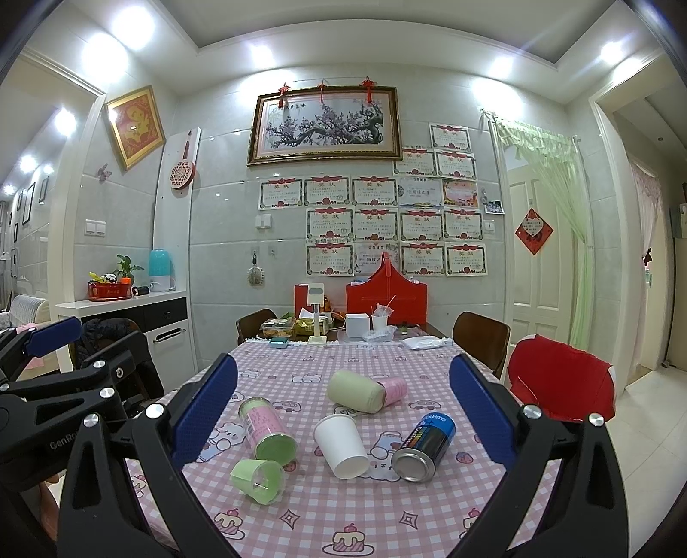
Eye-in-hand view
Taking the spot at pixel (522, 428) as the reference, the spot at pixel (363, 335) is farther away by 1.034 m.
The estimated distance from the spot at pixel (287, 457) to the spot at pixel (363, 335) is 0.788 m.
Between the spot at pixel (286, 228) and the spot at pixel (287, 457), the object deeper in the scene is the spot at pixel (286, 228).
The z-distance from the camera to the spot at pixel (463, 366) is 0.102 m.
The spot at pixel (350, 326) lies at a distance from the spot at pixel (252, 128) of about 1.419 m.
